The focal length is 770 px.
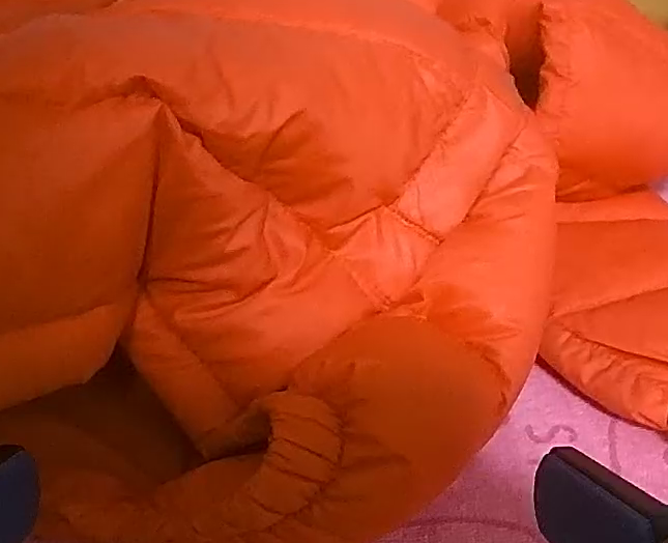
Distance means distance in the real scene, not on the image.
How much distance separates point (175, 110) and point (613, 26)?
20.8 centimetres

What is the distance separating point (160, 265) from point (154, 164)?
0.023 m

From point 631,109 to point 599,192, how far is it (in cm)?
4.0

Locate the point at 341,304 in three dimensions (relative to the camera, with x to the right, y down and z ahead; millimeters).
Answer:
(2, 8, 180)

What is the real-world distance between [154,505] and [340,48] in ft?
0.393

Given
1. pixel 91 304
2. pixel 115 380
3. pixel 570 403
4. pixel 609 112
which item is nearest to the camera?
pixel 91 304

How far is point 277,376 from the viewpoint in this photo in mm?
174

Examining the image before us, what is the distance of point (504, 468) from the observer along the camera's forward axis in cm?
21.8

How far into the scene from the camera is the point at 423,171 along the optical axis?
0.194m

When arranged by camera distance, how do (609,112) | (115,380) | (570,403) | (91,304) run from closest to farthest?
(91,304) < (115,380) < (570,403) < (609,112)

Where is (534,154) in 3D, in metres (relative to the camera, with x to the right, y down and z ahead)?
(0.056, -0.032, 0.209)

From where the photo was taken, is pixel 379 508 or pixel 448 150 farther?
pixel 448 150

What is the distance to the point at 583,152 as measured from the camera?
296 millimetres

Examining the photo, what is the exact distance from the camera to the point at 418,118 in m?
0.191

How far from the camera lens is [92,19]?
17.1cm

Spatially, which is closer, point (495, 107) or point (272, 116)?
point (272, 116)

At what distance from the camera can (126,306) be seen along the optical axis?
0.164 metres

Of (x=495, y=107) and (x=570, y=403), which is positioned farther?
(x=570, y=403)

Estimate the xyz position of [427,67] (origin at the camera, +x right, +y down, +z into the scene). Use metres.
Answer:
(0.025, -0.053, 0.197)

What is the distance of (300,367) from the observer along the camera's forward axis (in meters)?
0.174

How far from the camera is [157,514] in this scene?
0.576ft

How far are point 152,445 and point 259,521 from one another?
0.036 meters
